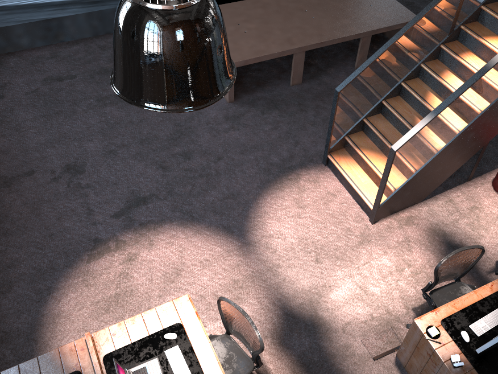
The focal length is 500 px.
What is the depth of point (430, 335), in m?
4.524
